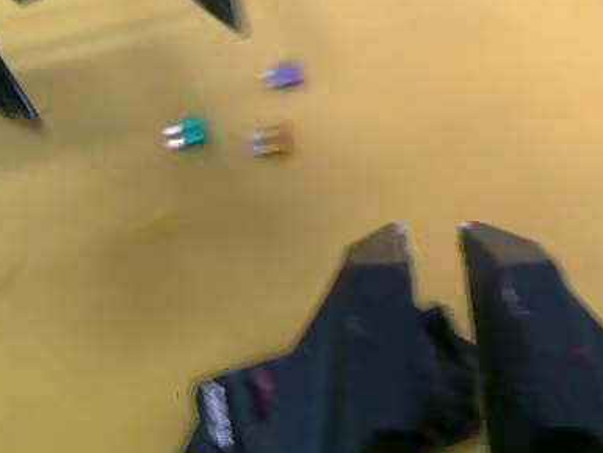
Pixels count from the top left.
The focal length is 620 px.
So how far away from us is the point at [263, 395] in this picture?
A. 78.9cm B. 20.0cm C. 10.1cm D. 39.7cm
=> B. 20.0cm
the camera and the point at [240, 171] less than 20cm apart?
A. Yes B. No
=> B. No
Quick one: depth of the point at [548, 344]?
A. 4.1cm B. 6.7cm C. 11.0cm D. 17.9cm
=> B. 6.7cm
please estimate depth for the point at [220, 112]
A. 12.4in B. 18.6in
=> A. 12.4in
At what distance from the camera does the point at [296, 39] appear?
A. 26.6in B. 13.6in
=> B. 13.6in
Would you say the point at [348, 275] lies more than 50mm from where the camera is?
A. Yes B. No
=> A. Yes
